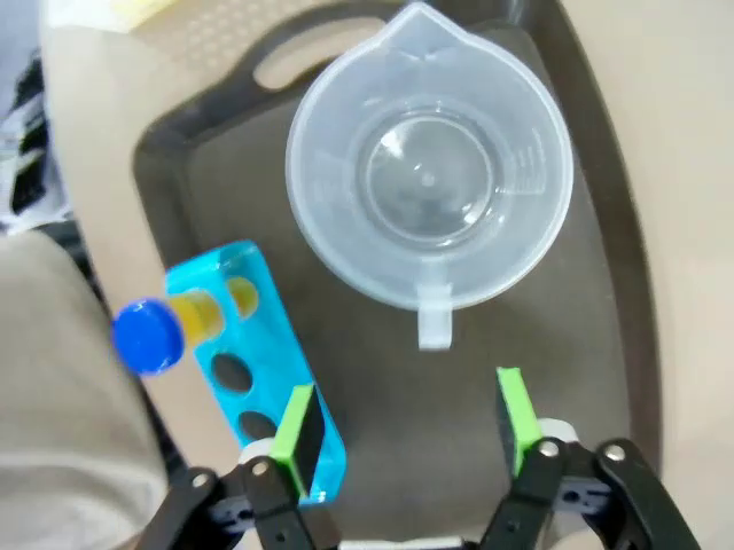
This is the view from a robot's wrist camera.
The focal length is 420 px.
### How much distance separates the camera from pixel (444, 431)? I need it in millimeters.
278 mm

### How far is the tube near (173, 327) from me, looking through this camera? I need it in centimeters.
16.6 cm

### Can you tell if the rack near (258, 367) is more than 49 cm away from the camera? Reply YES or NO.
NO

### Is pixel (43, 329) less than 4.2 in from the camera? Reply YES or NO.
NO

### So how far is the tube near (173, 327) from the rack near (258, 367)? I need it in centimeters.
6.7 cm

